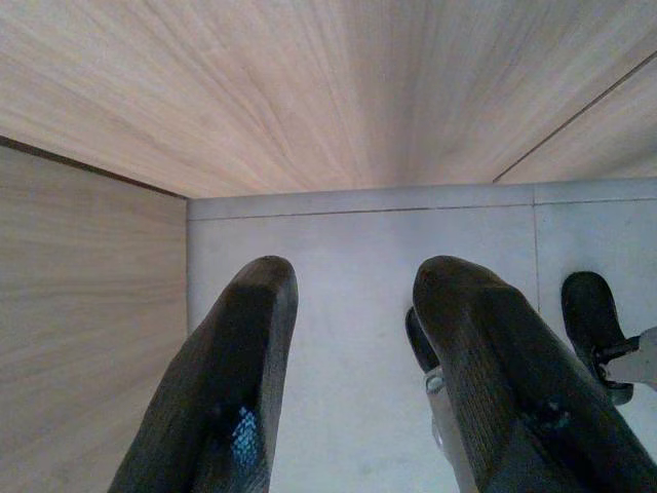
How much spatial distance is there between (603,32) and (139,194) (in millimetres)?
547

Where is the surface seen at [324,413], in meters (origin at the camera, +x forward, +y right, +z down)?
(0.703, -0.012, 0.286)

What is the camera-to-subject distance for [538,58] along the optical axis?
247 millimetres

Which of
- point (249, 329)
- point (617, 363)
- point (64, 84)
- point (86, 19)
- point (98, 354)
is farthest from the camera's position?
point (617, 363)

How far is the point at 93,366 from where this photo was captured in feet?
1.58

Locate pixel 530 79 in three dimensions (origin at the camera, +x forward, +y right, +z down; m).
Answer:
(0.277, 0.133, -0.110)

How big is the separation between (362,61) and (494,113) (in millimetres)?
149

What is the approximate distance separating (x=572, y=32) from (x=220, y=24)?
0.18 metres

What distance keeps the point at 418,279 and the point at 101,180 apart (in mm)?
500

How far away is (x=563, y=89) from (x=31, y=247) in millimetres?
481

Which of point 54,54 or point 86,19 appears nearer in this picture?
point 86,19

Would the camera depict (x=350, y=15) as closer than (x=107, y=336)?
Yes

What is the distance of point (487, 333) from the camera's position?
0.219 feet

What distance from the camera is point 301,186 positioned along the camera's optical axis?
636mm

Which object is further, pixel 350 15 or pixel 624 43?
pixel 624 43

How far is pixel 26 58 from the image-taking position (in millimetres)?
230

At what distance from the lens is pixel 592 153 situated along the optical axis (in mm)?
473

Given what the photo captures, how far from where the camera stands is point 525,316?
0.222 ft

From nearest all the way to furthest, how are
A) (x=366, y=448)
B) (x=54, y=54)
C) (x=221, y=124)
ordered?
(x=54, y=54) → (x=221, y=124) → (x=366, y=448)

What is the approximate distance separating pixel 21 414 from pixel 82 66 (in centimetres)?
33.4

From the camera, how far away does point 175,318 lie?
670 millimetres

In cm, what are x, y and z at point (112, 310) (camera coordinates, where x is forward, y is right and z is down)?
(51.7, -27.5, 8.3)

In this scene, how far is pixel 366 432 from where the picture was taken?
2.281 feet
